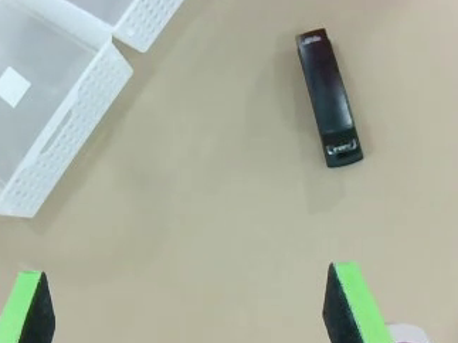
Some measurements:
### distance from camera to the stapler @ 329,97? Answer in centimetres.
41.2

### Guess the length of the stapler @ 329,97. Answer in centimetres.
11.9

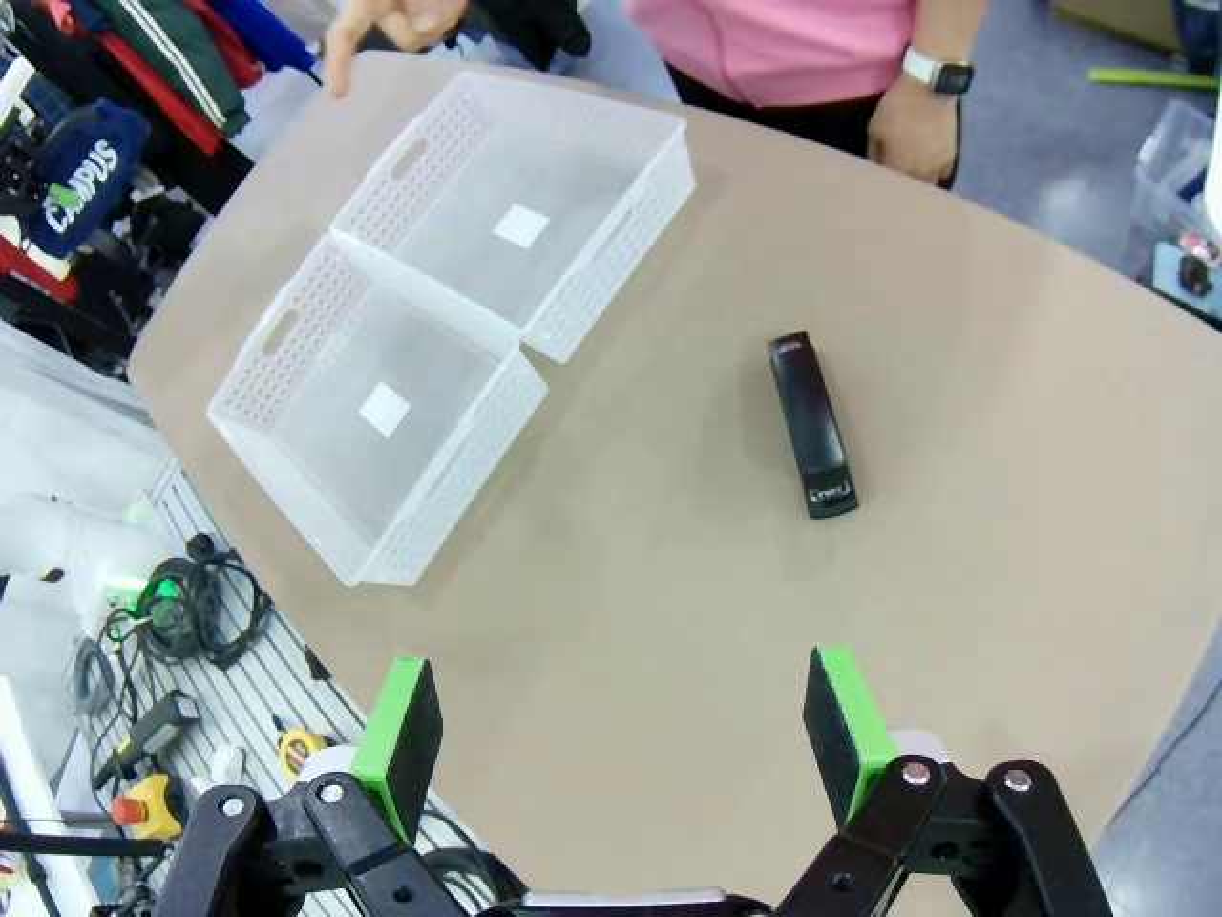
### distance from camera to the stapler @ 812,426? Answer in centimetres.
41.1

